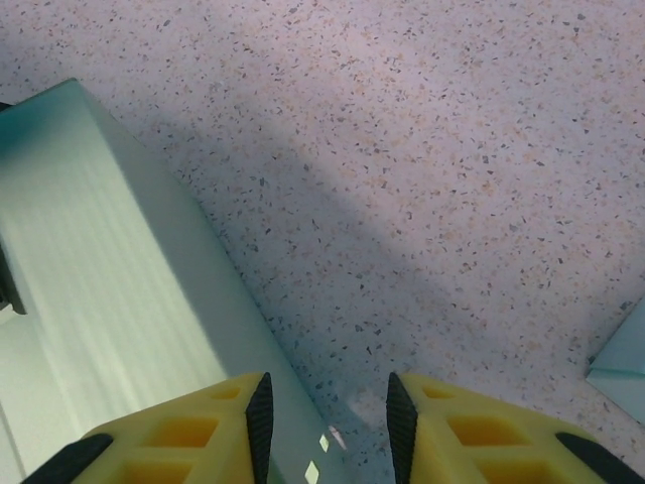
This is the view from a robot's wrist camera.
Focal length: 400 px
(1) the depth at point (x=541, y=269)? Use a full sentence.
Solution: Relative to the camera, point (x=541, y=269) sits at a depth of 0.197 metres.
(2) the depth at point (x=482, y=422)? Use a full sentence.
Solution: Relative to the camera, point (x=482, y=422) sits at a depth of 0.070 metres.
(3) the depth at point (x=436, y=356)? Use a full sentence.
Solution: Relative to the camera, point (x=436, y=356) sits at a depth of 0.193 metres.
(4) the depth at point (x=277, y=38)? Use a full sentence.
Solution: Relative to the camera, point (x=277, y=38) sits at a depth of 0.247 metres.
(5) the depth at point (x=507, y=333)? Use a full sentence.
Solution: Relative to the camera, point (x=507, y=333) sits at a depth of 0.192 metres.
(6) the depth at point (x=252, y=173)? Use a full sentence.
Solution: Relative to the camera, point (x=252, y=173) sits at a depth of 0.228 metres.
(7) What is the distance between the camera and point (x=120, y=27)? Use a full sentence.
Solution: Point (x=120, y=27) lies at roughly 0.264 metres from the camera.
